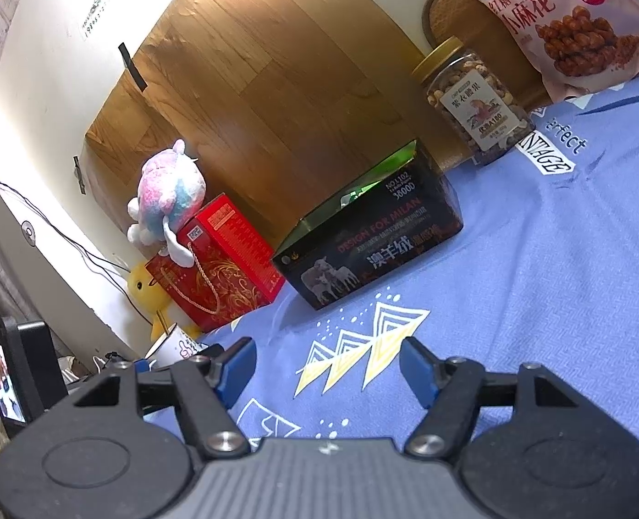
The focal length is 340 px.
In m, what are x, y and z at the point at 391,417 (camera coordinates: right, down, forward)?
(0.045, 0.101, 0.199)

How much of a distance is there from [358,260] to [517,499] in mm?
325

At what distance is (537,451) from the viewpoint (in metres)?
0.045

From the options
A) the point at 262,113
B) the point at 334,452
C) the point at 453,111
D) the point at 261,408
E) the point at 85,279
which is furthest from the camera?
the point at 85,279

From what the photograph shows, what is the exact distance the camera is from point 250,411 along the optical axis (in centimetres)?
32.4

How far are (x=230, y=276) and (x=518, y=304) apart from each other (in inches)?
18.48

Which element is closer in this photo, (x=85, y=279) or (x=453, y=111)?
(x=453, y=111)

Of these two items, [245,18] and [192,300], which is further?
[192,300]

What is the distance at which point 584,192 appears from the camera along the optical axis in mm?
196

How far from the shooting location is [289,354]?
363 mm

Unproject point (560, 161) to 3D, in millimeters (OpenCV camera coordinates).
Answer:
(218, -90, 245)

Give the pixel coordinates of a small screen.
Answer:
[15, 376]

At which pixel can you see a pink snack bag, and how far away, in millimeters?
(574,28), 231 millimeters

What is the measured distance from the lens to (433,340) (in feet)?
0.742

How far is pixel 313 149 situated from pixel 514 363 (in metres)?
0.466

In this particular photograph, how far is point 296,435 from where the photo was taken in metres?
0.247

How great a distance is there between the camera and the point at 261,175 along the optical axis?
1.942 feet

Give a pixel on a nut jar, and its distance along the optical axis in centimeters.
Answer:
[478,101], 34.7 centimeters

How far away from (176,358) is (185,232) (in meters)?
0.211

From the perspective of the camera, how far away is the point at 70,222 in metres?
0.771
